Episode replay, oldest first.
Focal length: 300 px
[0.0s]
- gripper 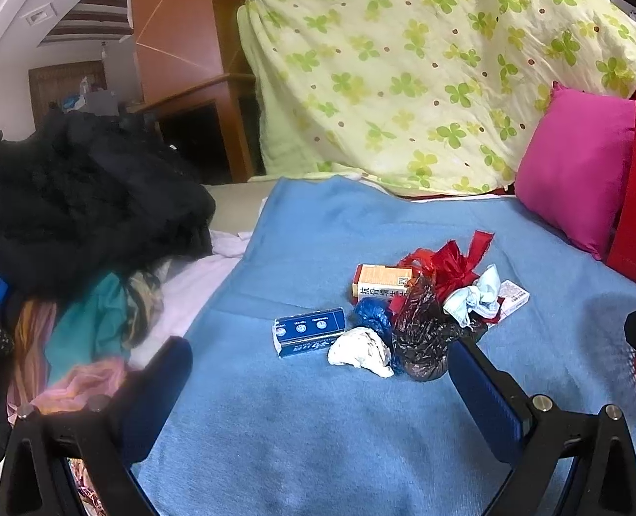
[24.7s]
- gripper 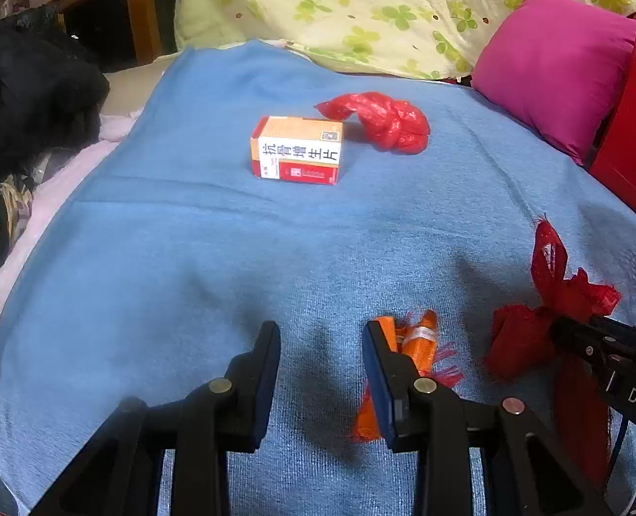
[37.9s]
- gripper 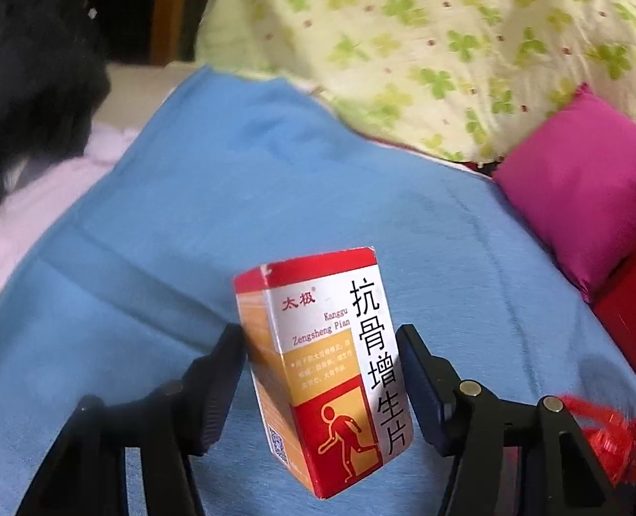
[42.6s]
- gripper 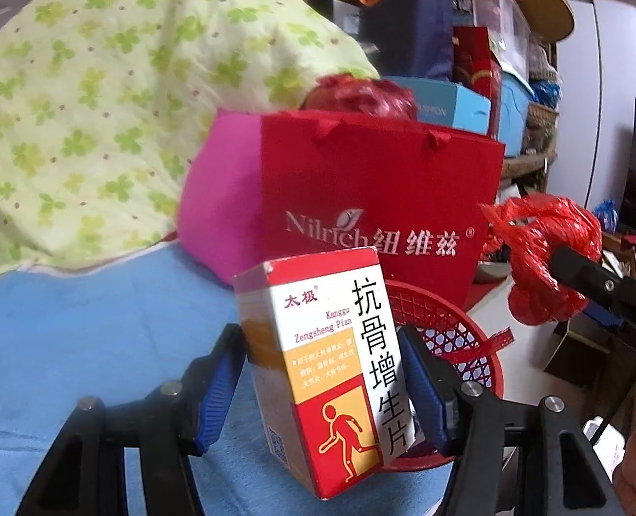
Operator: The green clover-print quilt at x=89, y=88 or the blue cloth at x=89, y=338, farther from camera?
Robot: green clover-print quilt
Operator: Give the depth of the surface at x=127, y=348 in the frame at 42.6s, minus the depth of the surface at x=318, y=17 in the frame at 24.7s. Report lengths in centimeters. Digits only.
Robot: -19.6
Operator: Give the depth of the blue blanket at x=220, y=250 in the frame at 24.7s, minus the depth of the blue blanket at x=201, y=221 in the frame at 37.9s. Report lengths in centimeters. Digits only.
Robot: -7.3
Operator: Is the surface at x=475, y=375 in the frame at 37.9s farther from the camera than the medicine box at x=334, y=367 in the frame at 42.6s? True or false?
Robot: true
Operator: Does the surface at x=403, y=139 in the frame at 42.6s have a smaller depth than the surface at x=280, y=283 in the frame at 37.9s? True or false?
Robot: false
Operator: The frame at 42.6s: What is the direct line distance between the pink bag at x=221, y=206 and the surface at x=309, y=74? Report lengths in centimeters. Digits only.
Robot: 35.4
